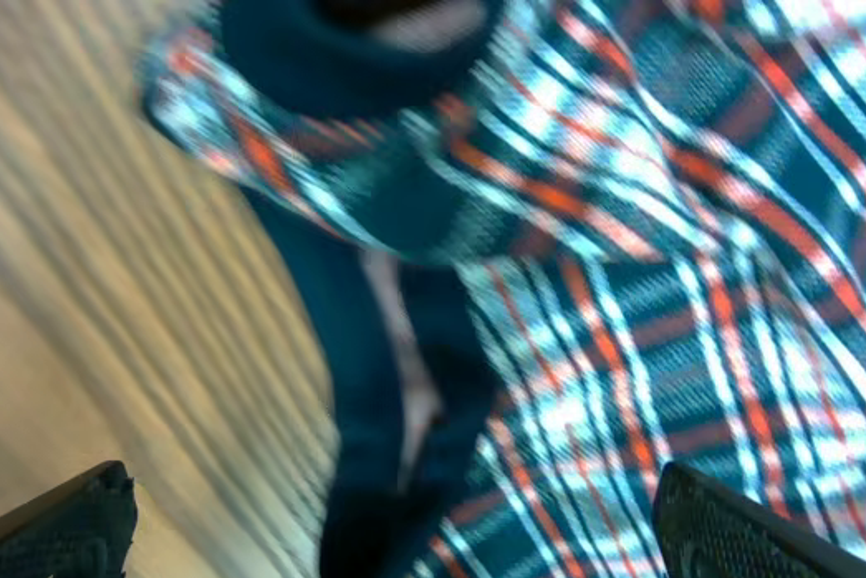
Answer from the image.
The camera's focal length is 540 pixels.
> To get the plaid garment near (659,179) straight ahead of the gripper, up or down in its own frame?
up
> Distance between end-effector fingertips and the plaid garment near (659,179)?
4.3 inches
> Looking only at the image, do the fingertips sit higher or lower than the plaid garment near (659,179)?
lower
